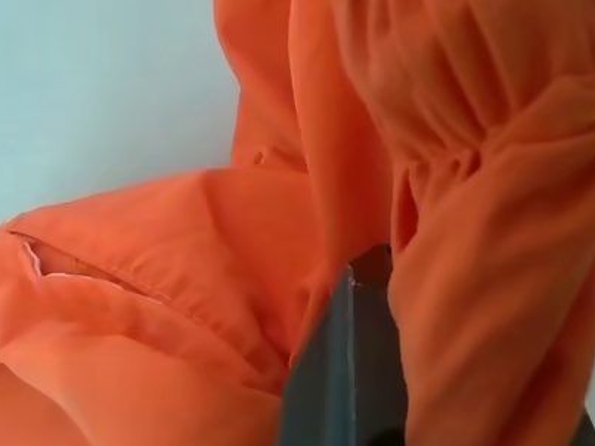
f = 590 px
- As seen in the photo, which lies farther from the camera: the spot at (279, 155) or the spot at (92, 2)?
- the spot at (92, 2)
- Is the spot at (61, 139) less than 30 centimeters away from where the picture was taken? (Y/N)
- Y
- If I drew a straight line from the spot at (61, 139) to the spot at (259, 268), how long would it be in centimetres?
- 13.6 centimeters
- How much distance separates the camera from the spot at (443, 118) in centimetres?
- 5.9 centimeters
